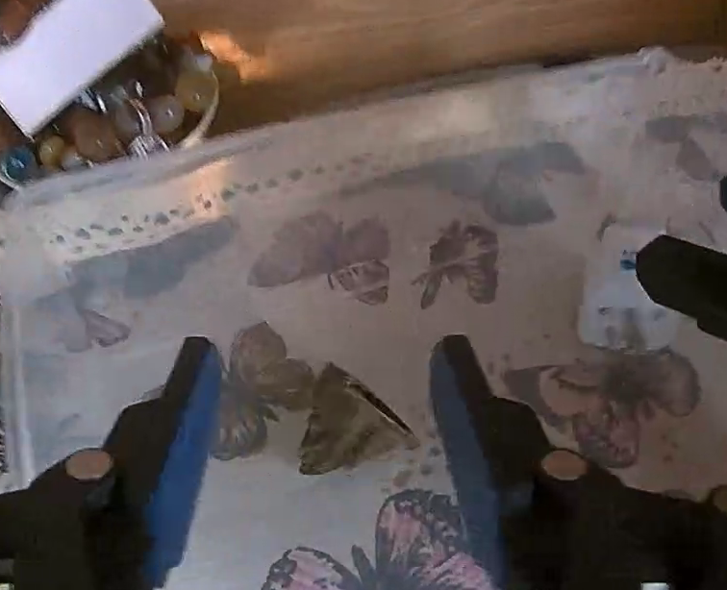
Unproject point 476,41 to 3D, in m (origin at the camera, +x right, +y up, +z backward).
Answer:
(0.071, 0.151, -0.331)

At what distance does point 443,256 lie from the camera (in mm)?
234

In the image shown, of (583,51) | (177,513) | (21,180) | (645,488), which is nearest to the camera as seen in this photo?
(177,513)

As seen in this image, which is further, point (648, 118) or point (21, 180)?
point (648, 118)

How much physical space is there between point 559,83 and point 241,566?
0.911 ft

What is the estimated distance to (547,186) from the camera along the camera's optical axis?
0.26 m

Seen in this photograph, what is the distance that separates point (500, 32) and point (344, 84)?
0.343 ft

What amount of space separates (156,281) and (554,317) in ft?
0.50

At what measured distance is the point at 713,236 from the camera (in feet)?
0.81

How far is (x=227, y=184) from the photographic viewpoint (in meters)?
0.23

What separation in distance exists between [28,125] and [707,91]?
371 mm

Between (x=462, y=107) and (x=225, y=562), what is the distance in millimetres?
227

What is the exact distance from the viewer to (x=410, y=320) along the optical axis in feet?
0.70

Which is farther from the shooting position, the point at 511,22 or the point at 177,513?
the point at 511,22

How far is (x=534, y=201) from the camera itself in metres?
0.26

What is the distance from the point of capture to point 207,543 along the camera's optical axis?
161mm

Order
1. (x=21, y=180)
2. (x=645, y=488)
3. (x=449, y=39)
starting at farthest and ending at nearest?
1. (x=449, y=39)
2. (x=21, y=180)
3. (x=645, y=488)

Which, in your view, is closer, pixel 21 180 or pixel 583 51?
pixel 21 180

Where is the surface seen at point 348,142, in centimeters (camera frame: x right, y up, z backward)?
(-0.6, 6.8, -25.7)

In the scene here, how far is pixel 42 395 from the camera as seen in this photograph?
18.2 cm

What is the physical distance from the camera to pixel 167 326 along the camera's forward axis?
208 millimetres

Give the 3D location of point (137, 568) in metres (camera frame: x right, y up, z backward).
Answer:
(-0.029, -0.037, -0.068)

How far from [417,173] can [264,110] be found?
0.357 ft
